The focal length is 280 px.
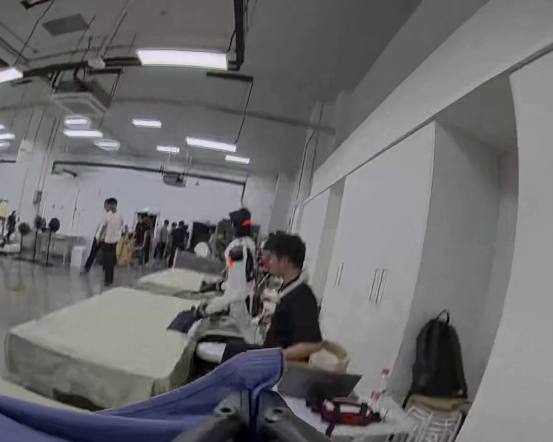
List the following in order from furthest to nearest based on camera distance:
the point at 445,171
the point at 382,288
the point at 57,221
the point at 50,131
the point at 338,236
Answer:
the point at 50,131
the point at 57,221
the point at 338,236
the point at 382,288
the point at 445,171

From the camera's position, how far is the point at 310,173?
670.9 centimetres

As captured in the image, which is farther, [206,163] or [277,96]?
[206,163]

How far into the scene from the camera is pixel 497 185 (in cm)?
166.8

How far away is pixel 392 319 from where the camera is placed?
5.492 ft

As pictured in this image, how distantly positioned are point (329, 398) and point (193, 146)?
23.914ft

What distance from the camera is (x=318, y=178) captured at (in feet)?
17.29

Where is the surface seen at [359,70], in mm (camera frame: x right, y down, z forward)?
(1737, -3242, 5337)

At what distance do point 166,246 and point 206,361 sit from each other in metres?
5.43

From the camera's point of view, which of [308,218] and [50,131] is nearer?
[308,218]

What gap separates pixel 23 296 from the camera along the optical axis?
9.189 feet

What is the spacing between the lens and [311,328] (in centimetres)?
144.8

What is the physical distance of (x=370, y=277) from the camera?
2.15 m

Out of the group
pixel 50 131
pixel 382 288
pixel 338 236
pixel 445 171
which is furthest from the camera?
pixel 50 131

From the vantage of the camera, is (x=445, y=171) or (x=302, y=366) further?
(x=445, y=171)

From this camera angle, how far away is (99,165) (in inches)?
263.94

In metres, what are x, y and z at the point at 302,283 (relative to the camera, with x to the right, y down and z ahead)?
(0.156, 0.362, 1.596)

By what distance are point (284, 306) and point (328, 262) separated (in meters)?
2.50

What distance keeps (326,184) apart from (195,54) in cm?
268.0

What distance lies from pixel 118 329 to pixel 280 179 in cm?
640.2

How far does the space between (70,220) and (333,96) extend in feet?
23.84

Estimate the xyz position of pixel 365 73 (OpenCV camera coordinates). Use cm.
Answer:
(188.2, -318.8, 533.7)

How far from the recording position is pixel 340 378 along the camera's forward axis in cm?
97.2
